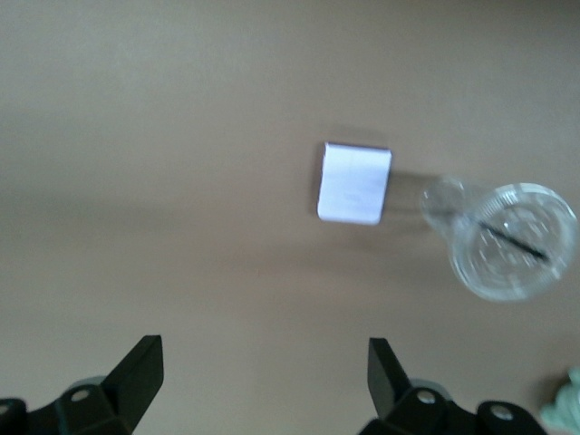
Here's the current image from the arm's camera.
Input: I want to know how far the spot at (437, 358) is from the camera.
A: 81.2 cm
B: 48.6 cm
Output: B
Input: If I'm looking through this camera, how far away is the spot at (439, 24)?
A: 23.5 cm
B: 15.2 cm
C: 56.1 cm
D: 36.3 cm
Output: D
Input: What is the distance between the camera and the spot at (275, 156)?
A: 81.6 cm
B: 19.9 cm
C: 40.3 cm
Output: C
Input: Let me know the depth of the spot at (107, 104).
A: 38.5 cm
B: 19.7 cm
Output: A
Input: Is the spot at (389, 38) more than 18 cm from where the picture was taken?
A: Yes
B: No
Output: A
